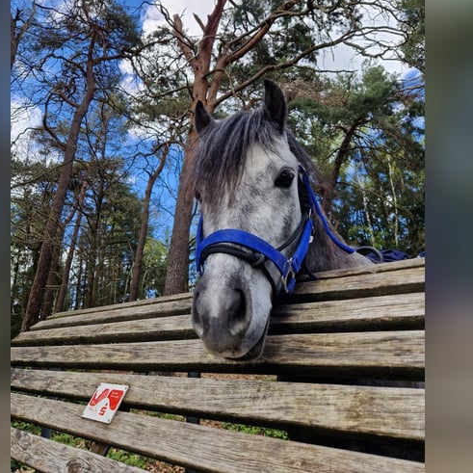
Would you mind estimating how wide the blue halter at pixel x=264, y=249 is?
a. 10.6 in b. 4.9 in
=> a
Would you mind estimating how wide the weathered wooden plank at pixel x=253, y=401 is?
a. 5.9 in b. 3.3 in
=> b
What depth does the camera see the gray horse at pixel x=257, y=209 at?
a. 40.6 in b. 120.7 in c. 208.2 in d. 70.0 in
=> a
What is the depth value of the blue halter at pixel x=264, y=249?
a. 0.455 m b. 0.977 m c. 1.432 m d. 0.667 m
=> b
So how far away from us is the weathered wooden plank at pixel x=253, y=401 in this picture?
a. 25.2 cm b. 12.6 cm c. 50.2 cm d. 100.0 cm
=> d
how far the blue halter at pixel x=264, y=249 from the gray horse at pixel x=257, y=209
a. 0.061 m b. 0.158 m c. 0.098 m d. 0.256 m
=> c
